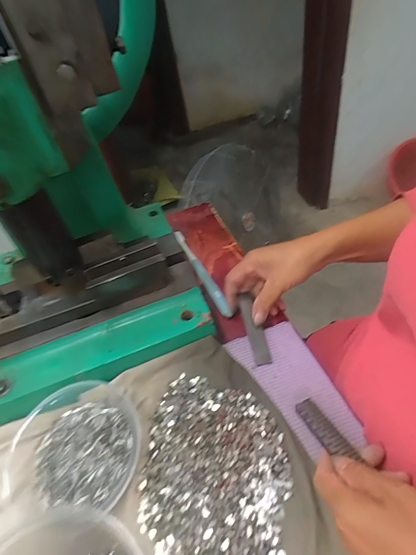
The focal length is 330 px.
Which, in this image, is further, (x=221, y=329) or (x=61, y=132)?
(x=221, y=329)

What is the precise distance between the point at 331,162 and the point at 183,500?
5.473ft

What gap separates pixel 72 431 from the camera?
327 millimetres

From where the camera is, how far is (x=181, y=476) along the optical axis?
29.2 centimetres

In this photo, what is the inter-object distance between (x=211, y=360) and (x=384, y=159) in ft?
5.254

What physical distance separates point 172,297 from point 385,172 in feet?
5.325

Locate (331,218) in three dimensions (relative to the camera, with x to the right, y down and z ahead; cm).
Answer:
(64.7, -30.6, 175.5)

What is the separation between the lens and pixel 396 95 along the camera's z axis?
4.513 feet

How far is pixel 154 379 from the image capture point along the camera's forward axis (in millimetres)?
363

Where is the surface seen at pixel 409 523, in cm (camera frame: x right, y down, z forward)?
(12.2, 14.9, 20.6)

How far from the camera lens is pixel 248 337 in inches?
15.69

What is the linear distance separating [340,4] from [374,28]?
15.5cm

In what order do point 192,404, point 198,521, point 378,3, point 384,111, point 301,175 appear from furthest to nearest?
point 301,175
point 384,111
point 378,3
point 192,404
point 198,521

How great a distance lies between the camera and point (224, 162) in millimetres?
1142

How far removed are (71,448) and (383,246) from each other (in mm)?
399

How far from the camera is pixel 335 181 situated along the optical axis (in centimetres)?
163.9

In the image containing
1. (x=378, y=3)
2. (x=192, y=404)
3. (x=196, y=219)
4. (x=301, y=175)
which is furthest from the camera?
(x=301, y=175)

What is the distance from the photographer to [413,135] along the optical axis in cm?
151.5

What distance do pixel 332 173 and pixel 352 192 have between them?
18.4 centimetres

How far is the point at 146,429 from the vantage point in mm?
339

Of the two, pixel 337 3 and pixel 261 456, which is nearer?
pixel 261 456

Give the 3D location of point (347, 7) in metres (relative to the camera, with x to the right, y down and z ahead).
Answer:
(0.502, -0.976, 1.207)
